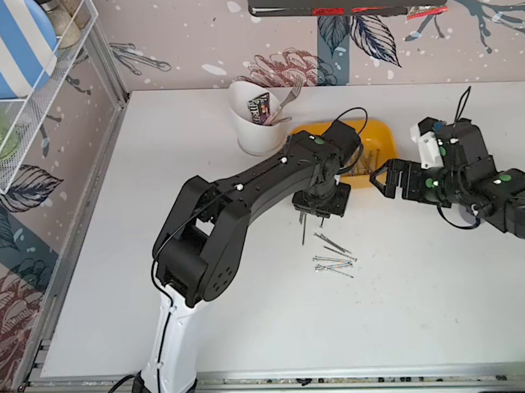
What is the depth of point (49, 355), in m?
0.831
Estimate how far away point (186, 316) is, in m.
0.569
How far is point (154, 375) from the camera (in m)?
0.623
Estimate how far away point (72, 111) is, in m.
1.068
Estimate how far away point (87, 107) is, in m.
1.160
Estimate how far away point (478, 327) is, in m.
0.848
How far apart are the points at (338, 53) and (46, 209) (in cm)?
76.5
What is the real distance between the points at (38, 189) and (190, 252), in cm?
57.3
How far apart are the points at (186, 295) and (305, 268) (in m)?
0.404
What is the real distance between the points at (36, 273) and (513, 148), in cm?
108.6
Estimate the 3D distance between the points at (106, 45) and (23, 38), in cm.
38.3
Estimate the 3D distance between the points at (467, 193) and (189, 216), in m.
0.383
